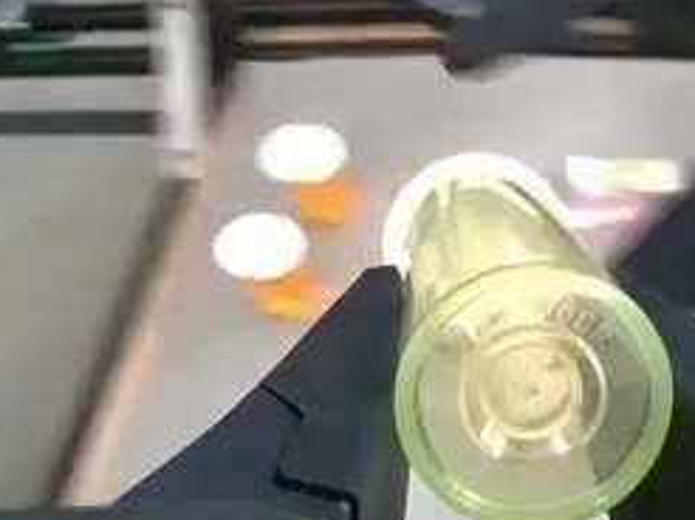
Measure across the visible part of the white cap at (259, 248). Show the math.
True size ≈ 6.1 cm
Endpoints: (213, 248), (306, 248)
Size in the image = 306 - 213 = 93 px
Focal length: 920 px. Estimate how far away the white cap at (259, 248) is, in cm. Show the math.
Depth = focal length · true size / size in the image = 920 · 6.1 / 93 = 60.3 cm
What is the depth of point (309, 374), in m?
0.077
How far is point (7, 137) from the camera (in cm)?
208.3
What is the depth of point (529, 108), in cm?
69.6
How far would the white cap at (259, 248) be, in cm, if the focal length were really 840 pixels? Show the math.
Depth = focal length · true size / size in the image = 840 · 6.1 / 93 = 55.1 cm
